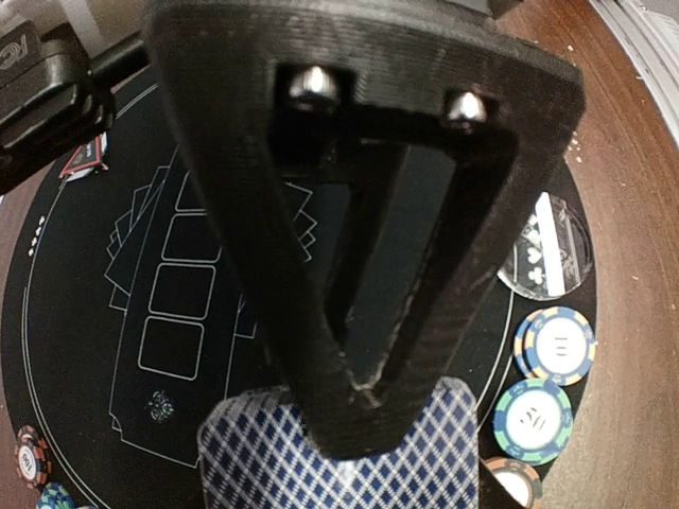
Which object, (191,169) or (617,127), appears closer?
(191,169)

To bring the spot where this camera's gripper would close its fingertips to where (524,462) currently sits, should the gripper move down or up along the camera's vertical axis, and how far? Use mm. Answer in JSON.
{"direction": "down", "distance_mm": 39}

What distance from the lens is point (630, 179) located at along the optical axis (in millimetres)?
184

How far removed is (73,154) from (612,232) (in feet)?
1.517

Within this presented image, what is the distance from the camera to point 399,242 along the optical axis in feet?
0.627

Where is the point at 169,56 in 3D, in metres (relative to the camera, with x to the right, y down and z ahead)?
(-0.020, -0.023, 0.031)

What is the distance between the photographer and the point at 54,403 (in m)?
0.189

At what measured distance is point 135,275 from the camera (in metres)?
0.212

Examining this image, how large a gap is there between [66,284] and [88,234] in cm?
4.4

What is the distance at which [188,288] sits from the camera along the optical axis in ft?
0.662

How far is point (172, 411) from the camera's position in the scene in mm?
177

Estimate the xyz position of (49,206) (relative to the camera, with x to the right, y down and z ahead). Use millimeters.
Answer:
(-291, -57, 259)

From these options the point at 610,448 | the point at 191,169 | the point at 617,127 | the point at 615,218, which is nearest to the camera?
the point at 191,169

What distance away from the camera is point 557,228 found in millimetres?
174

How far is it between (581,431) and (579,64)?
277 mm

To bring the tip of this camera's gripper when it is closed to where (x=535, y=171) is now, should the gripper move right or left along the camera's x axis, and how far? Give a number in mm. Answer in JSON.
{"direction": "right", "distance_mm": 29}

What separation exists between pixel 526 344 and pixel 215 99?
16.8cm

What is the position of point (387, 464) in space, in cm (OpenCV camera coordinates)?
(0.8, 3.9, 6.2)

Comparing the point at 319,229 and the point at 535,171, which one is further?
the point at 319,229

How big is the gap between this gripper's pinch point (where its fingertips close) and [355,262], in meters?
0.058

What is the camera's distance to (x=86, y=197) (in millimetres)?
250

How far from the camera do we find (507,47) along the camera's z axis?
0.133 feet

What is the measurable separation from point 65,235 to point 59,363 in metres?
0.110

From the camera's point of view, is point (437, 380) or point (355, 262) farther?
point (355, 262)

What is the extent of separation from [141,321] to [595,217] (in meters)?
0.289

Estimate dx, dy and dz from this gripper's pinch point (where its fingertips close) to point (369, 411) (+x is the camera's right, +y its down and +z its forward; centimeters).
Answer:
(0.3, -2.7, -3.3)

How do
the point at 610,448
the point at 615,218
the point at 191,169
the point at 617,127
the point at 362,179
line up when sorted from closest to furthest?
the point at 191,169, the point at 362,179, the point at 610,448, the point at 615,218, the point at 617,127
